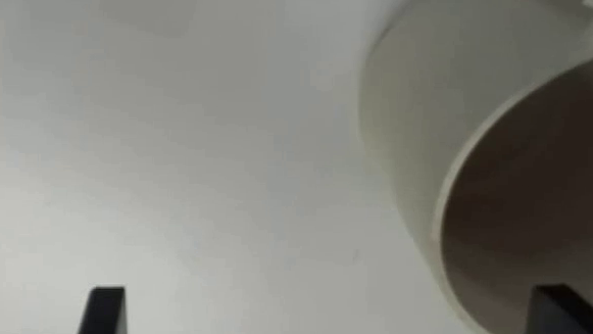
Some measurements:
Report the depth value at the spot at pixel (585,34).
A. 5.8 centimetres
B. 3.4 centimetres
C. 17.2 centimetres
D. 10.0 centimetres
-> C
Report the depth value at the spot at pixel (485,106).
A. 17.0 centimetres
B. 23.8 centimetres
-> A
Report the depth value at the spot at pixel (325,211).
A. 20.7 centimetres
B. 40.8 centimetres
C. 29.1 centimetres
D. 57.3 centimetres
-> C
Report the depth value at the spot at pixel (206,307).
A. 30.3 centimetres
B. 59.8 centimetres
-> A
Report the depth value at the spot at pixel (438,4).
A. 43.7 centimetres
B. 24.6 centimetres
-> B
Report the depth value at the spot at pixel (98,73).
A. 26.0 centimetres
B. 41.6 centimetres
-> A
